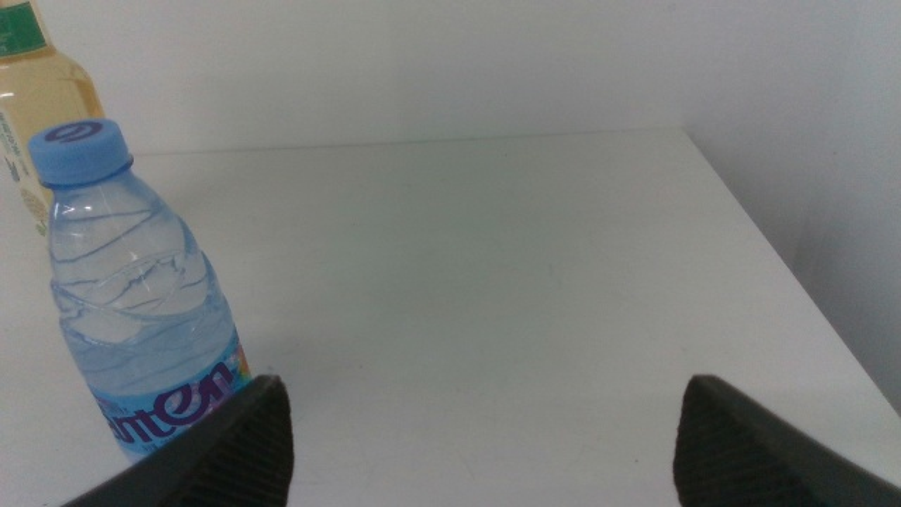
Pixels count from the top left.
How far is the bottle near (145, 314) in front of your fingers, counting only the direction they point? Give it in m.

About 0.125 m

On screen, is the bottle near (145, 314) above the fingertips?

Yes

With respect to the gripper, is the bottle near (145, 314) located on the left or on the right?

Left

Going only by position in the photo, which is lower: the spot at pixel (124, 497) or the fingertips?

The spot at pixel (124, 497)

